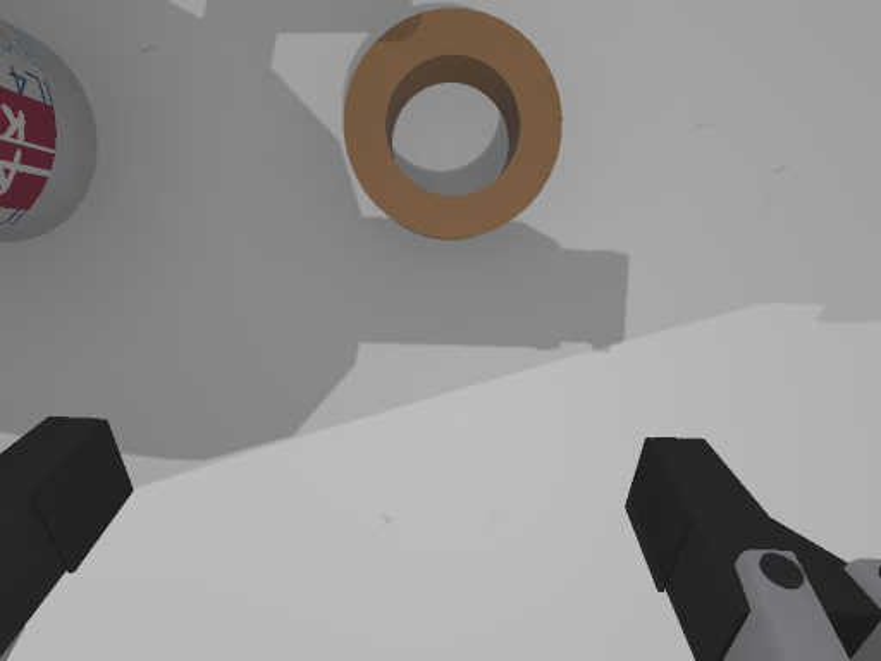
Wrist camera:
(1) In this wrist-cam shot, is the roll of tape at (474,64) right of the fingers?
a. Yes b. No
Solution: a
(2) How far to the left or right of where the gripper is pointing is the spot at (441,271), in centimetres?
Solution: right by 1.0 centimetres
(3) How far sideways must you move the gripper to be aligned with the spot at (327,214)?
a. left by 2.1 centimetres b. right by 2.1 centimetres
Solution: a
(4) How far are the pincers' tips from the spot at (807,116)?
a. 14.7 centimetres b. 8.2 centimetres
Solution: a
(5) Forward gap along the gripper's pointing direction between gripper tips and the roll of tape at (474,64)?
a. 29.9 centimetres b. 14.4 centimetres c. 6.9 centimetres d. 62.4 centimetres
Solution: c
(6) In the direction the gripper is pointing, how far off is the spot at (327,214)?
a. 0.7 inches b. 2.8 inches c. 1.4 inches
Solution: b
